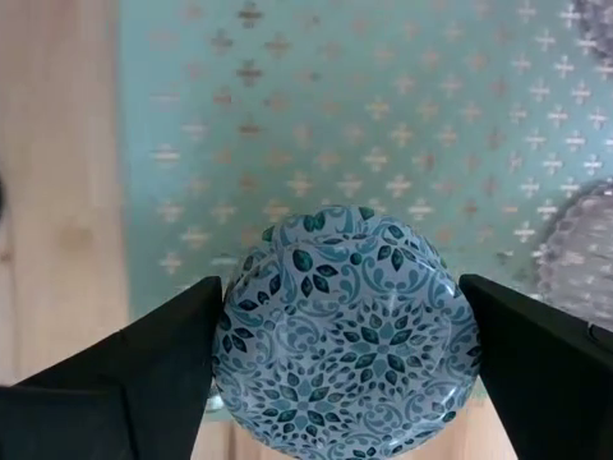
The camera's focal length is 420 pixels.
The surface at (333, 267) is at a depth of 8.5 cm.
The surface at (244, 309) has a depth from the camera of 8.9 cm.
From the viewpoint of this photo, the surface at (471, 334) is 9.0 cm away.
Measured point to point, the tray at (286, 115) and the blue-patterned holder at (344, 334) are 6.7 cm apart.
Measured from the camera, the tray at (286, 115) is 12.3 cm away.
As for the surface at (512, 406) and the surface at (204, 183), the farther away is the surface at (204, 183).
